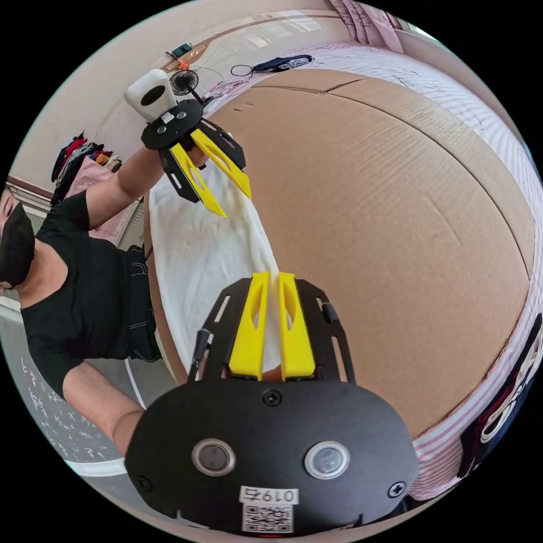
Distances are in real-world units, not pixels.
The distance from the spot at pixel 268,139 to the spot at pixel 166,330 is 67.3 cm.
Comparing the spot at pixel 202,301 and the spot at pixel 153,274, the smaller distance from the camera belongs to the spot at pixel 202,301.
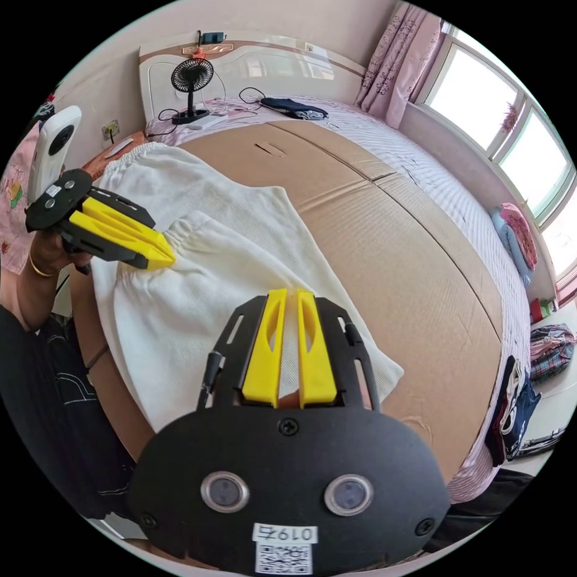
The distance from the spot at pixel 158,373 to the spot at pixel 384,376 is 34.9 cm.
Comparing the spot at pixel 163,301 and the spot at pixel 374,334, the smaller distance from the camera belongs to the spot at pixel 163,301.
